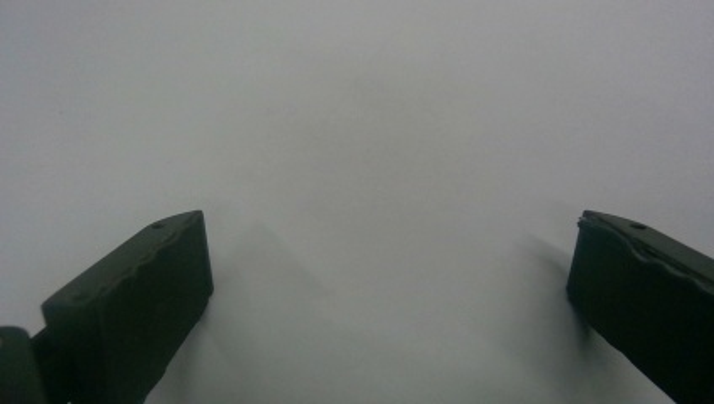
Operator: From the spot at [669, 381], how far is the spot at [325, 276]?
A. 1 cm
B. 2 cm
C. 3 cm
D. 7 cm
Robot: D.
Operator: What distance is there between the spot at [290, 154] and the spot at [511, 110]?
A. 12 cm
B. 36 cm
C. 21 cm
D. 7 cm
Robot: D.
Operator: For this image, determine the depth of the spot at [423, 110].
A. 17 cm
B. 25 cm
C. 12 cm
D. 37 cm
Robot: C.
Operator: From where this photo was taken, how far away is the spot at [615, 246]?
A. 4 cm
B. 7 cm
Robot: B.
